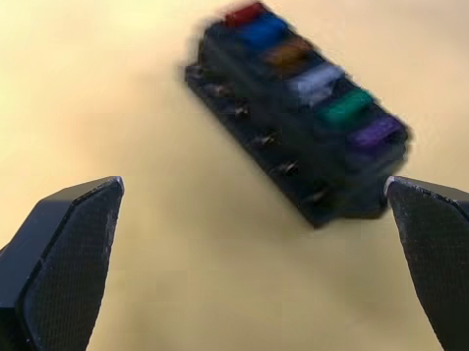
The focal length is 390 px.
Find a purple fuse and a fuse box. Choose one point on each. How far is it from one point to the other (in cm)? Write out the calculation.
Purple fuse: pixel (371, 136), depth ≈ 13.2 cm
Fuse box: pixel (319, 133), depth ≈ 13.6 cm
Offset across the image ≈ 1.7 cm
Depth offset = 13.6 − 13.2 = 0.4 cm
Distance = √(offset across the image² + depth offset²) = √(1.7² + 0.4²) = 1.7 cm
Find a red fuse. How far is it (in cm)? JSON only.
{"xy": [237, 18], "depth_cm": 16.7}
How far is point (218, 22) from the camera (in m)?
0.17
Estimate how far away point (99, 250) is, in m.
0.09
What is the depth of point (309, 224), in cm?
14.6
